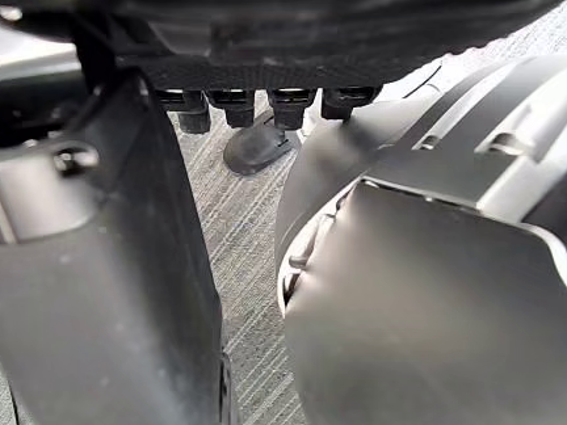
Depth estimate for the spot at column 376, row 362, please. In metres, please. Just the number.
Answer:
0.068
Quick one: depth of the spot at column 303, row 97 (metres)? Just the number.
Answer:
0.109
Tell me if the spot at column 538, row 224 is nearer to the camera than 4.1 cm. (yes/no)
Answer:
No
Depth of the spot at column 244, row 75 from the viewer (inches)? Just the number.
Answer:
3.0
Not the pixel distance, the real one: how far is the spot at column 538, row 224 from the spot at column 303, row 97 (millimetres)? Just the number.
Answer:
64
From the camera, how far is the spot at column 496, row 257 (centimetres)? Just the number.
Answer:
6.3
